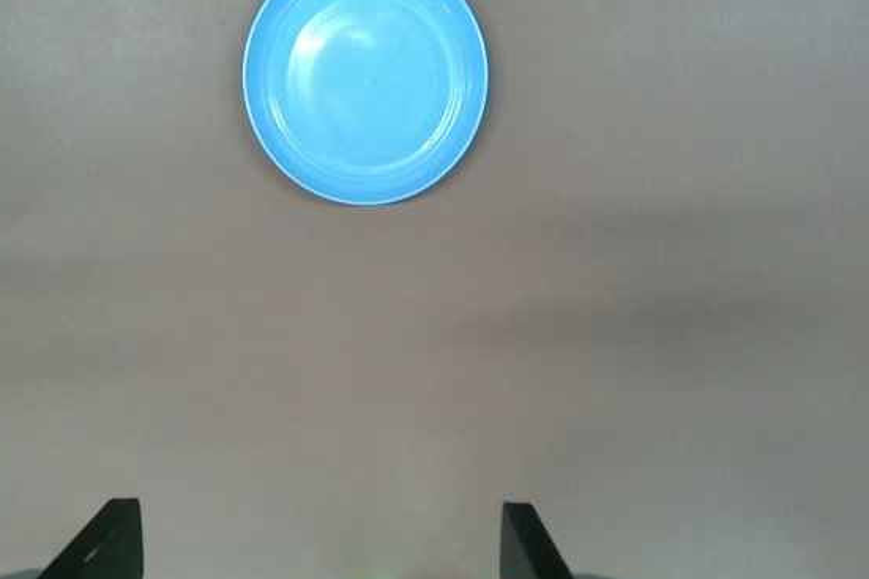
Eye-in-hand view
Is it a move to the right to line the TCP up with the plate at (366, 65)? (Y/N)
Y
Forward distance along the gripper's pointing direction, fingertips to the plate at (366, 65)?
approx. 36.8 cm
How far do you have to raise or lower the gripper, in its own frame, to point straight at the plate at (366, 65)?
up by 20.7 cm
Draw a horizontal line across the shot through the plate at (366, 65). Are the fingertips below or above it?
below
